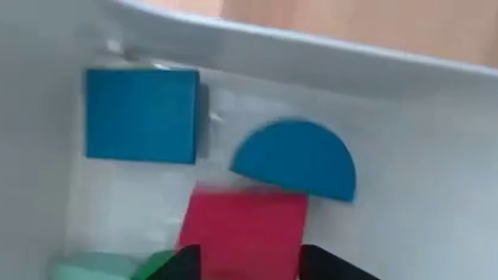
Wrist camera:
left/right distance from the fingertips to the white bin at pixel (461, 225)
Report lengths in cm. right: 8.6 cm
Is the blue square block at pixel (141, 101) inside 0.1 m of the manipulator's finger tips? yes
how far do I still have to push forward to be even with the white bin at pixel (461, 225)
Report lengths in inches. ~1.5 in
